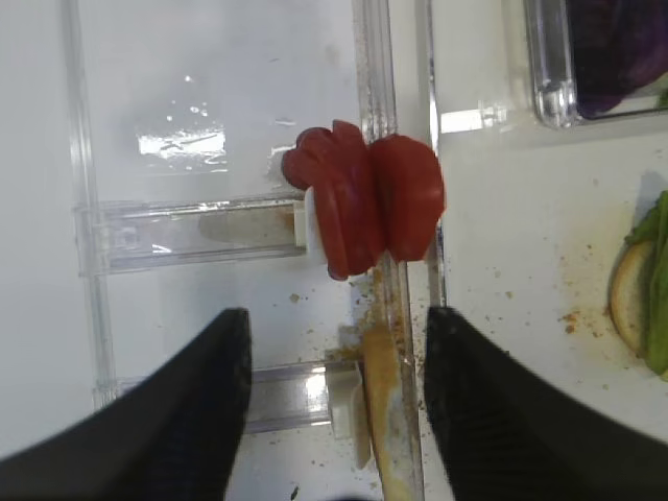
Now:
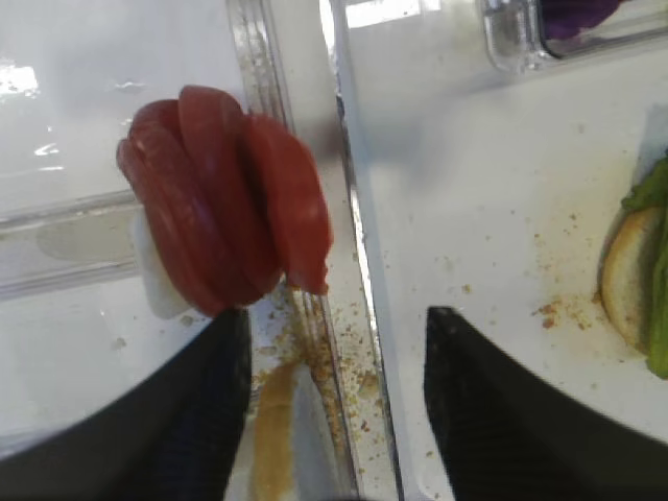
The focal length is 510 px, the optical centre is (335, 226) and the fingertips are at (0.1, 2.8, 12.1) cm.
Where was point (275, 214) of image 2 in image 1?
[402, 200]
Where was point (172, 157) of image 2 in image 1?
[337, 156]
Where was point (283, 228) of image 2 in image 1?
[407, 209]
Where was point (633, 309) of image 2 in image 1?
[635, 318]
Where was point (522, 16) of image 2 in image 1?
[563, 91]
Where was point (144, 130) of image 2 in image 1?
[315, 139]
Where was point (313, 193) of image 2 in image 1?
[436, 179]
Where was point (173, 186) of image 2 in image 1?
[340, 174]
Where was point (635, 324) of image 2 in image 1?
[637, 331]
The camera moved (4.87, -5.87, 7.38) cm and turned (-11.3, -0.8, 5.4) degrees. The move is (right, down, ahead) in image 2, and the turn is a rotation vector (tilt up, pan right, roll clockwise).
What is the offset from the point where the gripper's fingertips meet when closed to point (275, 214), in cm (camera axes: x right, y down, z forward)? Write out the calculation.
Same point in image 1: (402, 200)
Lens distortion: small
Corrected for the turn = (402, 200) rotated by (11.3, 0.8, -5.4) degrees = (404, 90)
Shift in x = 404 - 275 = 129 px
Pixels from centre = 404 - 335 = 69 px
Depth = (focal length * move right - pixels from centre * move ahead) / shift = (510 * 4.87 - 69 * 7.38) / 129 = (2483.7 - 509.22) / 129 = 1974.48 / 129 = 15.3 cm
Right of the camera = (x - centre x) * depth / focal length = (275 - 335) * 15.3 / 510 = -1.8 cm
Down from the camera = (y - centre y) * depth / focal length = (214 - 226) * 15.3 / 510 = -0.4 cm
From the fingertips = (right, down, depth) - fingertips = (-1.8, -0.4, 15.3) - (0.1, 2.8, 12.1) = (-1.9, -3.2, 3.2) cm
Between the fingers? no
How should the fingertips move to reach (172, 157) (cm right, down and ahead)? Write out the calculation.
Same point in image 1: (337, 156)
Lens distortion: small
Corrected for the turn = (337, 156) rotated by (11.3, 0.8, -5.4) degrees = (333, 49)
Shift in x = 333 - 172 = 161 px
Pixels from centre = 333 - 335 = -2 px
Depth = (focal length * move right - pixels from centre * move ahead) / shift = (510 * 4.87 - (-2) * 7.38) / 161 = (2483.7 - (-14.76)) / 161 = 2498.46 / 161 = 15.5 cm
Right of the camera = (x - centre x) * depth / focal length = (172 - 335) * 15.5 / 510 = -5.0 cm
Down from the camera = (y - centre y) * depth / focal length = (157 - 226) * 15.5 / 510 = -2.1 cm
From the fingertips = (right, down, depth) - fingertips = (-5.0, -2.1, 15.5) - (0.1, 2.8, 12.1) = (-5.1, -4.9, 3.4) cm
Between the fingers? no
